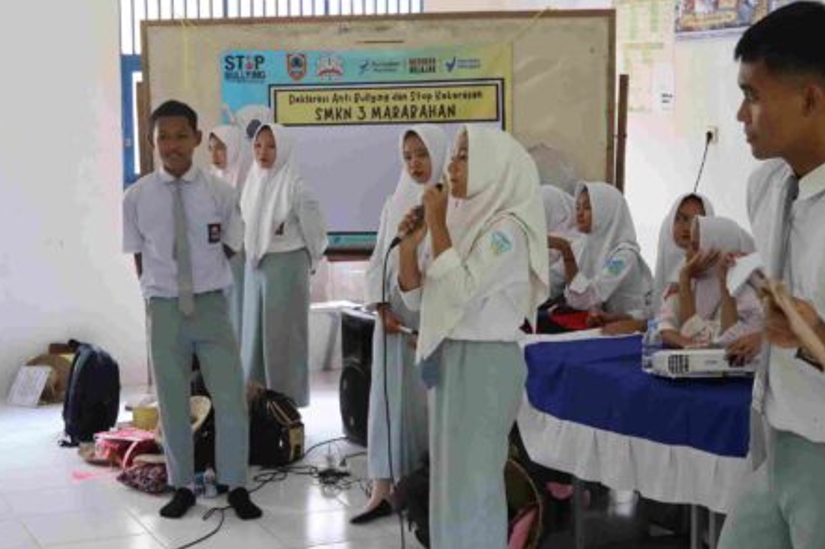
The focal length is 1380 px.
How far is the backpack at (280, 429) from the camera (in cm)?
632.8
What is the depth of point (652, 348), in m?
4.328
